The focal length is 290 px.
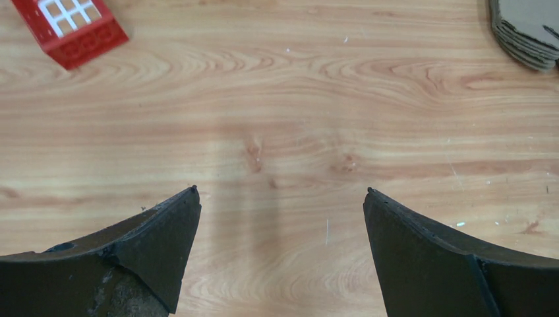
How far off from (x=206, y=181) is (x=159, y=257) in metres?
0.162

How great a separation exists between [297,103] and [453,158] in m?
0.168

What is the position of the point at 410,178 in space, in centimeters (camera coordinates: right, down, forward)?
(12.3, 1.7, 27.8)

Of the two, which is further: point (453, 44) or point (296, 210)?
point (453, 44)

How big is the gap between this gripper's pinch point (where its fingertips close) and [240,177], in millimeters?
120

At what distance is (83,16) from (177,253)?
0.275 meters

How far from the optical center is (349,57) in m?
0.299

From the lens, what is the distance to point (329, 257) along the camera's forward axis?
25.6 cm

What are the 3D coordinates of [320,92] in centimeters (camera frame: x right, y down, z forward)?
(3.6, -6.9, 28.8)

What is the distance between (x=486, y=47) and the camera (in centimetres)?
31.8

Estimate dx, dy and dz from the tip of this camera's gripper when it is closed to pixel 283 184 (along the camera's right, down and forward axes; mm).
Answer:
(0, 4, 116)

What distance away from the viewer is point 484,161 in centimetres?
28.9

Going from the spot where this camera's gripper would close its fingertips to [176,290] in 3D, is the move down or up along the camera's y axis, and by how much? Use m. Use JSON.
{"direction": "down", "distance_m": 0.036}

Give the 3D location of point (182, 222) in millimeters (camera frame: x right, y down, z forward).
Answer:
(-44, 26, 123)

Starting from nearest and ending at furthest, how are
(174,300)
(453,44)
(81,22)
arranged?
(174,300) < (81,22) < (453,44)

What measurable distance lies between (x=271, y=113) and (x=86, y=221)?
0.190 metres

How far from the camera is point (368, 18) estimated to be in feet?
1.022

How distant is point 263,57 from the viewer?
0.290m

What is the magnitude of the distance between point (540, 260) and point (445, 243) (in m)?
0.021

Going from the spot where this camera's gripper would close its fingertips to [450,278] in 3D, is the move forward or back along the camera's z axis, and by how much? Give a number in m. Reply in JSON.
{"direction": "back", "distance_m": 0.076}

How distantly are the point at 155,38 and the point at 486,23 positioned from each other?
0.367 m

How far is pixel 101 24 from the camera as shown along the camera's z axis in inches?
9.89

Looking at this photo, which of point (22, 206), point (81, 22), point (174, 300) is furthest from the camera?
point (81, 22)

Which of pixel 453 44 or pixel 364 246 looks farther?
pixel 453 44

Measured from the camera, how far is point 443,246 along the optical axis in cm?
7.9

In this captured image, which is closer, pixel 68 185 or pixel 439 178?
pixel 68 185

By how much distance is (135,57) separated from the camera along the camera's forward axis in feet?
0.908
